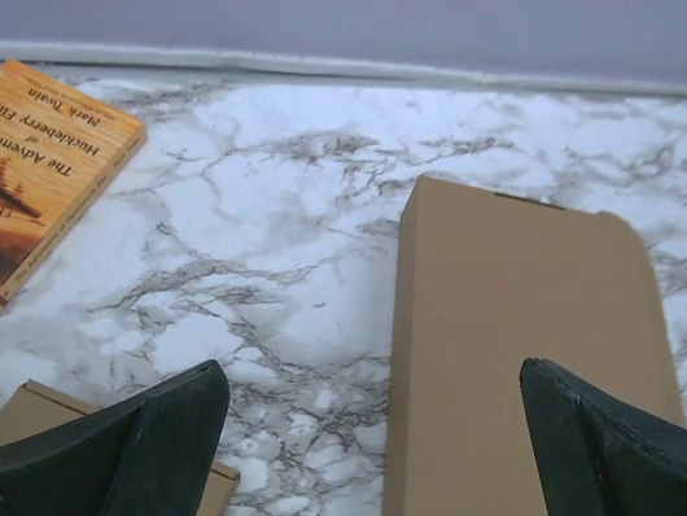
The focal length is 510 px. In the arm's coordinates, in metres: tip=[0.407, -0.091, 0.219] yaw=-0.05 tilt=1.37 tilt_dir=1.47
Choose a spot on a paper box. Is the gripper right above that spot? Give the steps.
Paper box: pixel (478, 379)
Spot straight below the gripper: (307, 482)
Error right in the picture ≈ 0.096 m
Error up in the picture ≈ 0.056 m
Picture right, in the arm's axes = (cos(yaw), sin(yaw)) = (cos(-0.05), sin(-0.05)) = (0.999, -0.050)
Picture up, in the arm's axes = (-sin(yaw), cos(yaw)) = (0.050, 0.999)
Move = error right × picture right + error up × picture up = 0.096 × (0.999, -0.050) + 0.056 × (0.050, 0.999) = (0.099, 0.051) m
Goal = tip + move = (0.407, -0.091) + (0.099, 0.051) = (0.506, -0.040) m
Length of the move = √(0.099² + 0.051²) = 0.111 m
Lined up (within 0.02 m)? 0.111 ≥ 0.02, so no
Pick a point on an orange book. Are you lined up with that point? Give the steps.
Orange book: pixel (43, 158)
Spot straight below the gripper: (307, 482)
Error right in the picture ≈ -0.206 m
Error up in the picture ≈ 0.209 m
Picture right, in the arm's axes = (cos(yaw), sin(yaw)) = (cos(-0.05), sin(-0.05)) = (0.999, -0.050)
Picture up, in the arm's axes = (-sin(yaw), cos(yaw)) = (0.050, 0.999)
Move = error right × picture right + error up × picture up = -0.206 × (0.999, -0.050) + 0.209 × (0.050, 0.999) = (-0.195, 0.219) m
Goal = tip + move = (0.407, -0.091) + (-0.195, 0.219) = (0.212, 0.128) m
Length of the move = √((-0.195)² + 0.219²) = 0.293 m
Lined up (within 0.02 m)? 0.293 ≥ 0.02, so no
